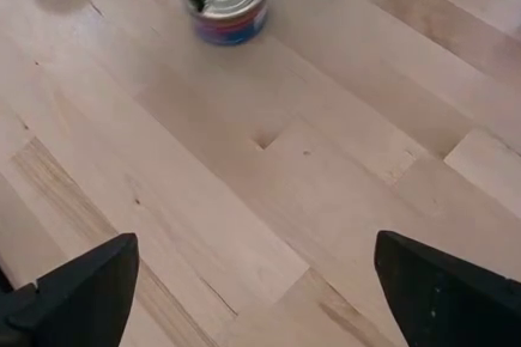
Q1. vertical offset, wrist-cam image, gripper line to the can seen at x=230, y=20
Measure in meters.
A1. up 0.071

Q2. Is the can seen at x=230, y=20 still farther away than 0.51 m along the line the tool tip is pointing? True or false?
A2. false

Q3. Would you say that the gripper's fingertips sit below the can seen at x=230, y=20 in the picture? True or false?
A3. true

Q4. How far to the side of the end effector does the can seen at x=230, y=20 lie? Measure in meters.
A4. left 0.006

